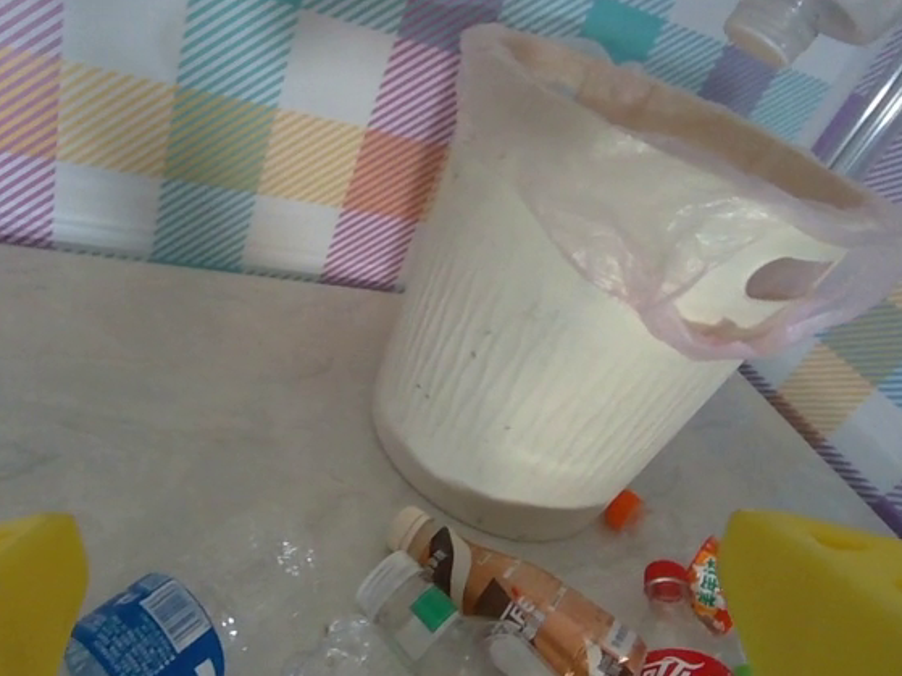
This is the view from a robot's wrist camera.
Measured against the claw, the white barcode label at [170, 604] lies left.
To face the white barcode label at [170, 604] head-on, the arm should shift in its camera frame down.
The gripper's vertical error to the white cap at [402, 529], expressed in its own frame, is 0.24 metres down.
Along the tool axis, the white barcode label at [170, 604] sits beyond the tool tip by 0.13 metres.
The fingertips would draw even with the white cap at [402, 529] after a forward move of 0.24 metres.
